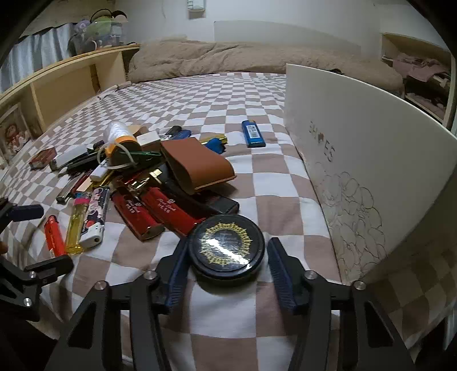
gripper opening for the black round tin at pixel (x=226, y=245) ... 1.8 in
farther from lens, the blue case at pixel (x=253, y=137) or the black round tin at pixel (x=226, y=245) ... the blue case
